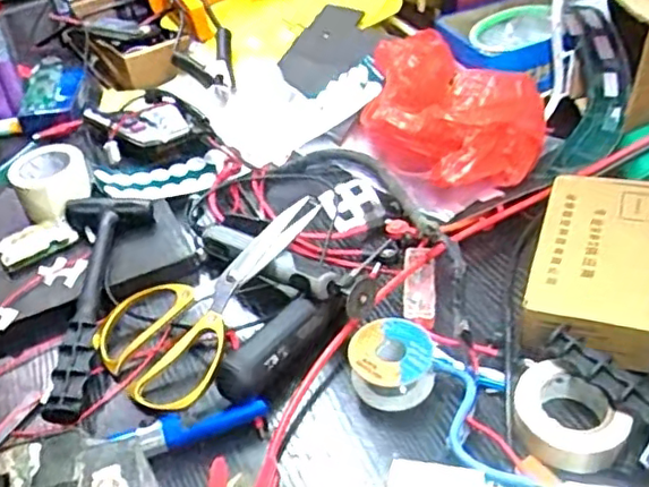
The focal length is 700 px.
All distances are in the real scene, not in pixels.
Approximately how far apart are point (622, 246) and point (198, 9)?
50.6cm

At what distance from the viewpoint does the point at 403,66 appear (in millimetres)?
575

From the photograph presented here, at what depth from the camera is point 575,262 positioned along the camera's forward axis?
0.48 metres

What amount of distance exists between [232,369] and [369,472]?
10.6 centimetres

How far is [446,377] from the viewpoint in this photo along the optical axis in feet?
1.52

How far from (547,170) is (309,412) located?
29.2 cm

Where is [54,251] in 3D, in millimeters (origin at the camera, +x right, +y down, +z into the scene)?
(-218, 7, 562)

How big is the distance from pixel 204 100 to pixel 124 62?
143 millimetres

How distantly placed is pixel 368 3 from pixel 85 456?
2.152ft

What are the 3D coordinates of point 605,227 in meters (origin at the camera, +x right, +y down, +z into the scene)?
(0.199, -0.012, 0.501)

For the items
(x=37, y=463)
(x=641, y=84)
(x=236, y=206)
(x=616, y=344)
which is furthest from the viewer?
(x=236, y=206)

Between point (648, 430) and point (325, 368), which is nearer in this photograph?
point (648, 430)

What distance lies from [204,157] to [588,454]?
1.337 feet

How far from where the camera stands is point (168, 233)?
0.57 meters

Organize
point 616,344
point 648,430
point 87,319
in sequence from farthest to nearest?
1. point 87,319
2. point 616,344
3. point 648,430

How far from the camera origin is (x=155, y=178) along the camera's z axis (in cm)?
63.8

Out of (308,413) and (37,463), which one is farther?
(308,413)

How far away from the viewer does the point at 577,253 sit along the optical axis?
0.48m

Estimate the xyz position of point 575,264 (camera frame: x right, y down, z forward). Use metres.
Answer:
(0.169, 0.014, 0.475)

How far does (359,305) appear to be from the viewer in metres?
0.46

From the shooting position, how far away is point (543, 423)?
41.4 cm

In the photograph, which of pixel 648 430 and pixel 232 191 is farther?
pixel 232 191

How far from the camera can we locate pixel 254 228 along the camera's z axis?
1.804 feet
